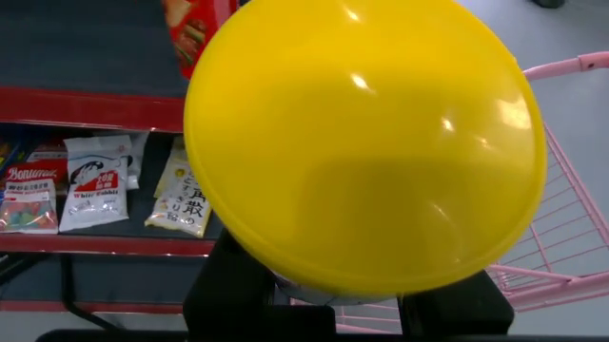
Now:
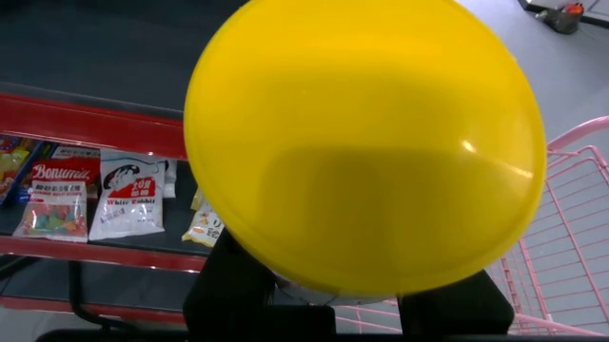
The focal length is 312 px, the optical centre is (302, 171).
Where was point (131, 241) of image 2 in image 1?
[98, 230]
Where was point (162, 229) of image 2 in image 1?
[126, 217]
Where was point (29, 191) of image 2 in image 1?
[5, 192]
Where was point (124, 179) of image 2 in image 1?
[89, 174]
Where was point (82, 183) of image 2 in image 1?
[50, 181]
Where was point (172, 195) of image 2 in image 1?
[136, 186]
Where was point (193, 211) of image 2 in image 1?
[155, 199]
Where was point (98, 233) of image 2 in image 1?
[67, 224]
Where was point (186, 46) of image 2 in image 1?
[92, 33]
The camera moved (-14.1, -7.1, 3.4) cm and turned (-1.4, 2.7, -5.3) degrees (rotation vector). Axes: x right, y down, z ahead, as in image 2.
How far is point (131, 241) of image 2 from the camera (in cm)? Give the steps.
Same point in image 1: (98, 230)
Lens distortion: small
Corrected for the turn = (98, 230) rotated by (1.4, -2.7, 5.3) degrees = (73, 204)
Parallax in x = 73 - 131 = -58 px
Pixels from centre = 73 - 302 = -229 px
Depth = (focal length · move right - pixels from centre · move ahead) / parallax = (312 · (-14.1) - (-229) · 3.4) / (-58) = (-4399.2 - (-778.6)) / (-58) = -3620.6 / (-58) = 62.4 cm
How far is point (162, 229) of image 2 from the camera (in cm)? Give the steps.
Same point in image 1: (126, 217)
Lens distortion: small
Corrected for the turn = (126, 217) rotated by (1.4, -2.7, 5.3) degrees = (103, 193)
Parallax in x = 103 - 162 = -59 px
Pixels from centre = 103 - 302 = -199 px
Depth = (focal length · move right - pixels from centre · move ahead) / parallax = (312 · (-14.1) - (-199) · 3.4) / (-59) = (-4399.2 - (-676.6)) / (-59) = -3722.6 / (-59) = 63.1 cm
